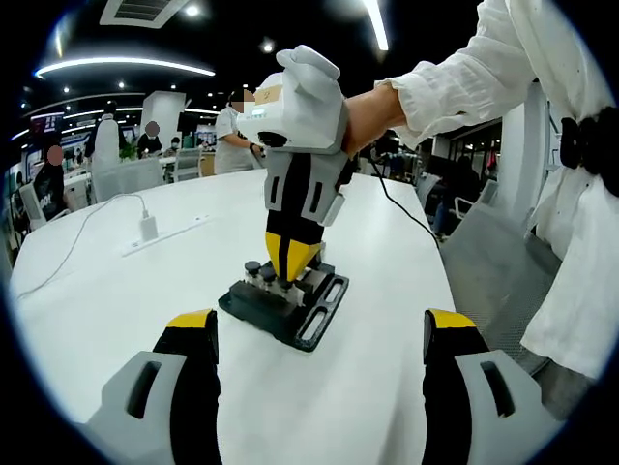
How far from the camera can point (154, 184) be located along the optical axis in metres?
0.91

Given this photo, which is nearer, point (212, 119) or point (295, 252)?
point (295, 252)

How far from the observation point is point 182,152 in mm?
2498

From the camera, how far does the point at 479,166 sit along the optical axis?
3.51 metres

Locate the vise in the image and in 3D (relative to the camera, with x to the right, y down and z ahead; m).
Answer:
(308, 321), at (-0.010, 0.114, 0.228)

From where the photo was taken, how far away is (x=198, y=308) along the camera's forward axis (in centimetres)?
22.0

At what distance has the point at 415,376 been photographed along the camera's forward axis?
0.16 m

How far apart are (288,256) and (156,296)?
0.22 metres

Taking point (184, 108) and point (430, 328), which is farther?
point (184, 108)

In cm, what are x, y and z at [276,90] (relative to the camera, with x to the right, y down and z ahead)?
(-2.7, -9.0, 11.3)

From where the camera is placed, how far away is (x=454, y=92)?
0.15 metres

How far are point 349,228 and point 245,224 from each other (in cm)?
27.8

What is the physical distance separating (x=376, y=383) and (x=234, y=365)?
0.14 meters

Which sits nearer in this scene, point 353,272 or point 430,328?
point 430,328

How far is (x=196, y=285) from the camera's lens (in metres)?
0.26

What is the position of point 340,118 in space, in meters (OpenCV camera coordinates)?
(0.019, -0.085, 0.145)

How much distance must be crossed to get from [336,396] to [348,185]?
117.9 cm

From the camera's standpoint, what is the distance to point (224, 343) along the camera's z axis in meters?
0.18
